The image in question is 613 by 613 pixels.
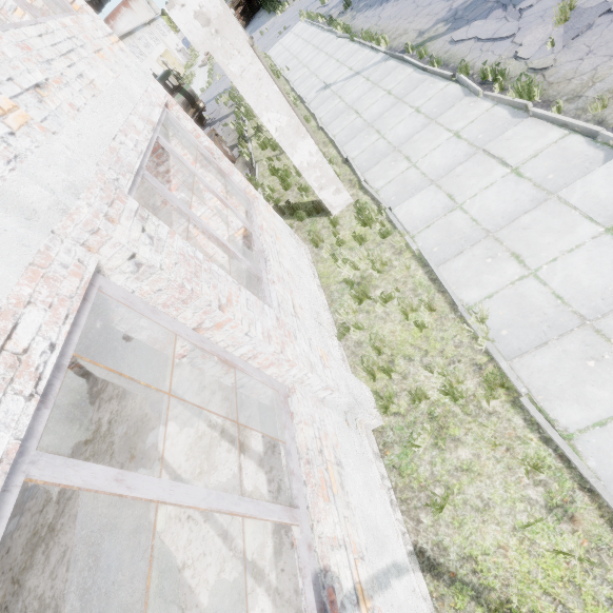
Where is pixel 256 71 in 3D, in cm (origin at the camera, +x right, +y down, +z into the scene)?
(-90, -423, 608)

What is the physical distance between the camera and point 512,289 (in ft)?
15.7

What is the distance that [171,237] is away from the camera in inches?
109

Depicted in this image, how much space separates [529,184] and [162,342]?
236 inches

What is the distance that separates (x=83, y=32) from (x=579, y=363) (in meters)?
7.09

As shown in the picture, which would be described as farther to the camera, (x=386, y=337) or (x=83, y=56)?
(x=386, y=337)

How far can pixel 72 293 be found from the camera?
1.93m

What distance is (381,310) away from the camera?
593cm

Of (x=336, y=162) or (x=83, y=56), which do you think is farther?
(x=336, y=162)

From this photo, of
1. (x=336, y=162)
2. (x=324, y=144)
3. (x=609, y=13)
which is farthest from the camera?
(x=324, y=144)

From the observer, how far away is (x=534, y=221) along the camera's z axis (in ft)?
16.8

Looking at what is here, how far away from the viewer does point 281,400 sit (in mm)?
3484

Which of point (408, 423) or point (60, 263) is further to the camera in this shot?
point (408, 423)

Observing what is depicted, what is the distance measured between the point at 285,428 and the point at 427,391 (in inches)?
93.5

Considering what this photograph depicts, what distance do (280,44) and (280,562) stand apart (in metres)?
28.2

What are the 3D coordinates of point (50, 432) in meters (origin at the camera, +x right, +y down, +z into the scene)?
(-6.53, 3.21, 8.50)

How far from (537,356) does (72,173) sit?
5.01 meters

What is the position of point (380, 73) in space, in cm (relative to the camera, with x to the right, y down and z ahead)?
(244, -767, 1116)

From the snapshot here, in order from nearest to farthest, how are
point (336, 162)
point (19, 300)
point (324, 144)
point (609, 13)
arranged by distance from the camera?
1. point (19, 300)
2. point (609, 13)
3. point (336, 162)
4. point (324, 144)

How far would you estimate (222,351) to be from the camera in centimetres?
307

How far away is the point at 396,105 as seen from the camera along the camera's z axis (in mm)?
9415

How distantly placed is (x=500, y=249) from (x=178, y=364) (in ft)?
19.8

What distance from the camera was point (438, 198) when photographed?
21.5 feet
